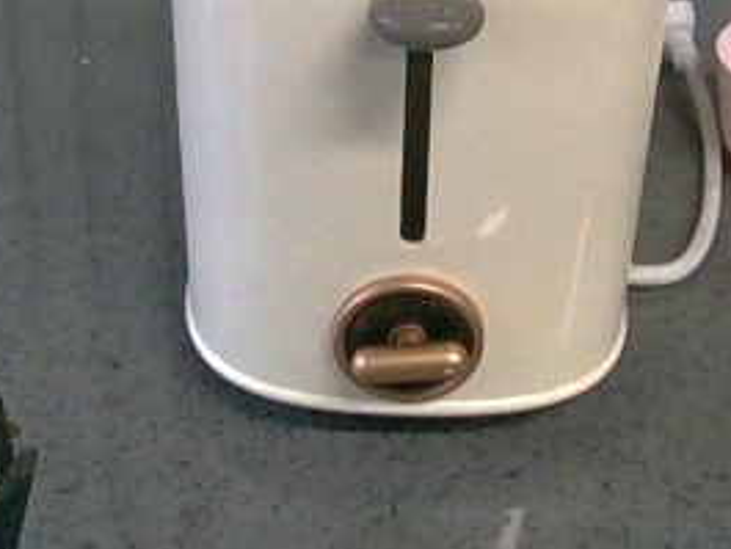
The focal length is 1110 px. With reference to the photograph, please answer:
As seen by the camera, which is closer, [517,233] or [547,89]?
[547,89]

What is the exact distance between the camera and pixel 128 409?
324 millimetres

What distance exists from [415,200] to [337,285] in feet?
0.102

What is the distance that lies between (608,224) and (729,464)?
81mm

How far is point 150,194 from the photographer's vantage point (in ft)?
1.382

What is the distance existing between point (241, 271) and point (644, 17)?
0.118 m

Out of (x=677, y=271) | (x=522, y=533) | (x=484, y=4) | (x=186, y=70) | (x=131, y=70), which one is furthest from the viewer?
(x=131, y=70)

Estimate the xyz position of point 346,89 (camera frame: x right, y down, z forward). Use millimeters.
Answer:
(-4, -42, 250)

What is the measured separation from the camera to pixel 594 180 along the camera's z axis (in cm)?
27.2

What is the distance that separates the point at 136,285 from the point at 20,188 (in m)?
0.083

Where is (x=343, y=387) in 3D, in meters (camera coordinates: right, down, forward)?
(-0.006, 0.029, 0.296)

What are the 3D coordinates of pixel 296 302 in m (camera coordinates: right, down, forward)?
(-0.018, 0.007, 0.284)

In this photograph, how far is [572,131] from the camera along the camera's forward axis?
0.854 ft

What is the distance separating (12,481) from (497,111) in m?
0.177

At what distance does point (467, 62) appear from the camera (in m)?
0.246

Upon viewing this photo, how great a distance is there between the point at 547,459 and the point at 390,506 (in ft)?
0.155

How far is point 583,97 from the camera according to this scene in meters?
0.256

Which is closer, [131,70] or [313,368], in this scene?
[313,368]

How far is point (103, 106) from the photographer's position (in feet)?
1.582

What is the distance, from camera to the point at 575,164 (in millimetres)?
266

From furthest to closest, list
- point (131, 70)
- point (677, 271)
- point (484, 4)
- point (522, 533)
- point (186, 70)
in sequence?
point (131, 70) > point (677, 271) > point (522, 533) > point (186, 70) > point (484, 4)

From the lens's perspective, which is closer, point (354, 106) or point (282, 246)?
point (354, 106)

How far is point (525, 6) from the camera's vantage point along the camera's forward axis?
241 mm
